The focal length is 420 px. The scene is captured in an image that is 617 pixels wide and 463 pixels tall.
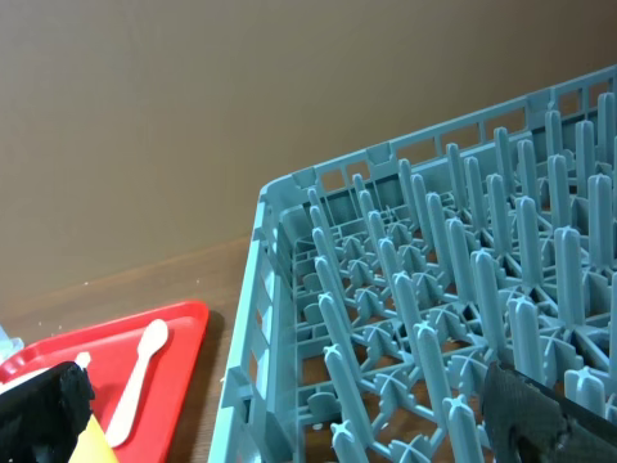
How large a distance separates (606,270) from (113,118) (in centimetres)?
59.4

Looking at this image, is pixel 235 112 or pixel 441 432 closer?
pixel 441 432

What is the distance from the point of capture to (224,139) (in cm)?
58.6

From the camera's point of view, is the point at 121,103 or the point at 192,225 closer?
the point at 121,103

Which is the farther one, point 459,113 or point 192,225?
point 192,225

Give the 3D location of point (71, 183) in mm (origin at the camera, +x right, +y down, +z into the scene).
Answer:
(-368, -75, 623)

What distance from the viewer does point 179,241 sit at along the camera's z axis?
66.3 centimetres

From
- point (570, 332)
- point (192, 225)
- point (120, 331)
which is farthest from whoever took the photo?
point (192, 225)

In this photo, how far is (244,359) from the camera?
249 mm

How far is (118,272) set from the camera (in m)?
0.692

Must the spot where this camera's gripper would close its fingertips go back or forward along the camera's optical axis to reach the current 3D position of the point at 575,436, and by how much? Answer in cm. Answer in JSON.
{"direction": "back", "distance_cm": 2.6}

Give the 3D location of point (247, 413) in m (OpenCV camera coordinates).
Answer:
(-0.034, 0.102, 0.232)

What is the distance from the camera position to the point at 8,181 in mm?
624

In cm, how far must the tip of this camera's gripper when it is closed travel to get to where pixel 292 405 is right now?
22.8

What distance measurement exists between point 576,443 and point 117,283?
688mm

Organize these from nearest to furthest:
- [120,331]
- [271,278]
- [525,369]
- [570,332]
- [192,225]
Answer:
[525,369] < [570,332] < [271,278] < [120,331] < [192,225]

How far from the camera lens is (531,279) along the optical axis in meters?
0.345

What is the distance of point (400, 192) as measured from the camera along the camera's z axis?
51.5 cm

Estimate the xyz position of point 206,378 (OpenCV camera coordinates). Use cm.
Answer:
(-9.7, 14.0, 39.1)

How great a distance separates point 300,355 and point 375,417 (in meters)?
0.095

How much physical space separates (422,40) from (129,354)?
0.512 m

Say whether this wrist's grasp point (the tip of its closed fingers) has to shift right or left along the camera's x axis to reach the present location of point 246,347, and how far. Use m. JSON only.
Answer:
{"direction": "left", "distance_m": 0.033}

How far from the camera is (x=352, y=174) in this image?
1.711 feet

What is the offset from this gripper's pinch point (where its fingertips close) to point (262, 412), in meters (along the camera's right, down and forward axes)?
(-0.022, 0.073, 0.153)

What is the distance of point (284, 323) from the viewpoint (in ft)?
1.182

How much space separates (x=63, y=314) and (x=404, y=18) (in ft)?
2.091

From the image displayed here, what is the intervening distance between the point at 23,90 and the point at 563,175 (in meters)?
0.671
